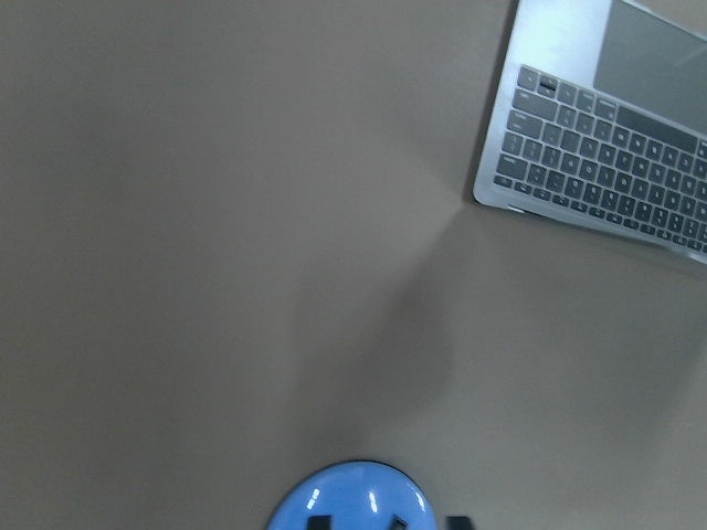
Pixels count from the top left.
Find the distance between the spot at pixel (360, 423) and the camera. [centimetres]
40.9 centimetres
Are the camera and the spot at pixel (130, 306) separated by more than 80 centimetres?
no
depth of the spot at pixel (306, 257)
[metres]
0.393 metres
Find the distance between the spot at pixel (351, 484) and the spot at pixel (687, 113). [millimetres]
448 millimetres
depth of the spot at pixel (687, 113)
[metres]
0.474 metres
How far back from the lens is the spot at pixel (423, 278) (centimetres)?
41.9 centimetres
